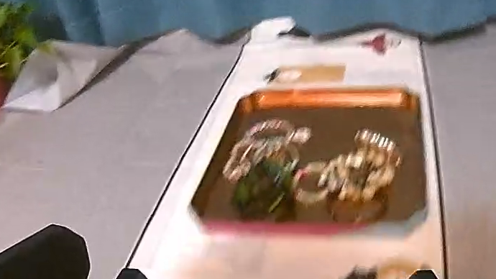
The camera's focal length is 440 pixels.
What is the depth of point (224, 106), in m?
0.662
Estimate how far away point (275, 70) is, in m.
0.718
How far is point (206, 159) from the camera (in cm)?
56.5
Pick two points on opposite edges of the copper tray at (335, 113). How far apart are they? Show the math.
Actual span ≈ 25.5 cm
Edge pixels: (209, 163), (423, 157)
Span in pixels = √((423 - 209)² + (163 - 157)²) = 214 px
